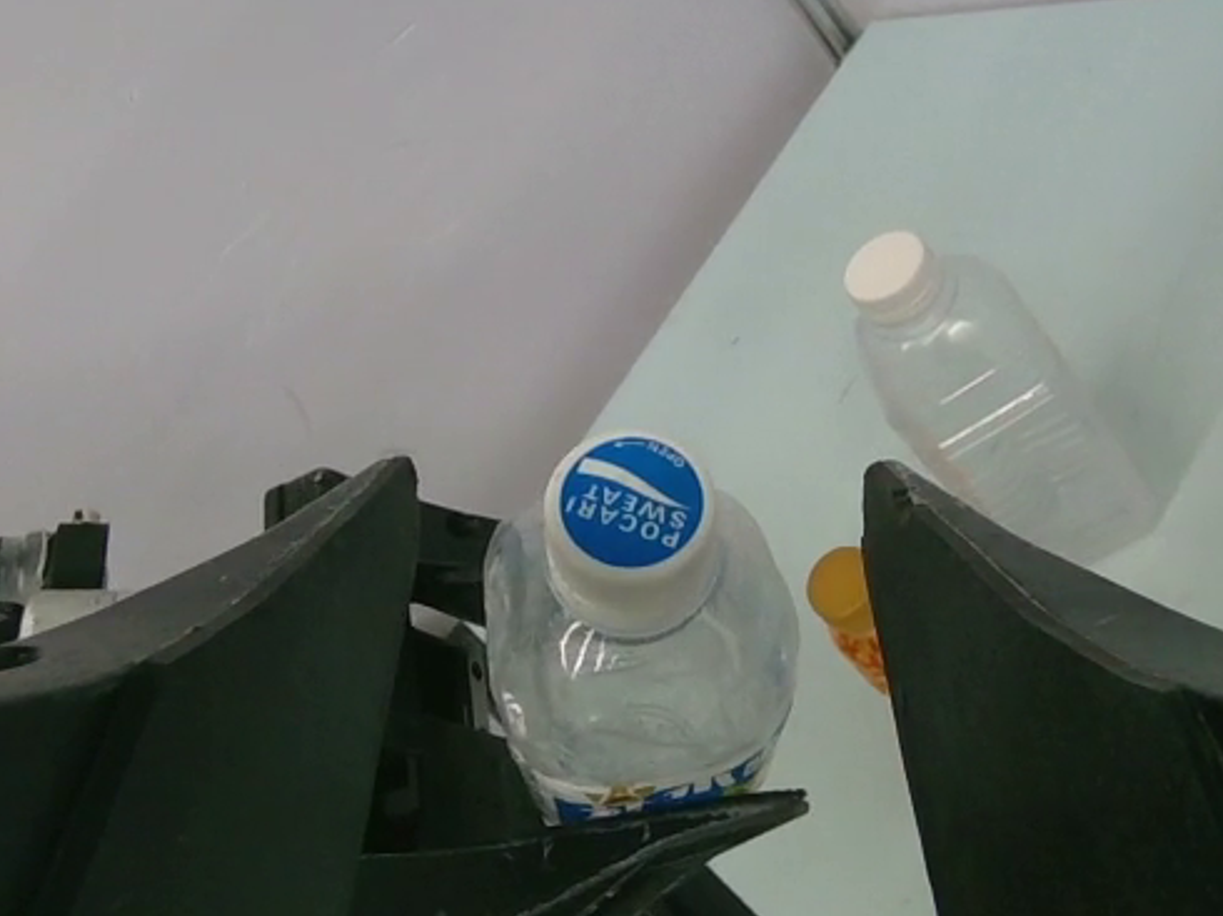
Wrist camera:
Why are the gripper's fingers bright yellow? The gripper's fingers are not bright yellow; they are dark, nearly black.
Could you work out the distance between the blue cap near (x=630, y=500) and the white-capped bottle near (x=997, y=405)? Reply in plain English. Around 30.2 cm.
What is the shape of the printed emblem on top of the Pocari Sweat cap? Round, like a disc
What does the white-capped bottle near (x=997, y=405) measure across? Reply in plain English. Close to 7.9 cm.
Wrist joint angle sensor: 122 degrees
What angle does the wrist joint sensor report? The wrist joint sensor reports an angle of 122 degrees.
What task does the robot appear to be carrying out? The robot appears to be grasping a clear plastic bottle with its gripper.
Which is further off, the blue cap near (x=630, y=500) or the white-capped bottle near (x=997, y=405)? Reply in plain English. Farther: the white-capped bottle
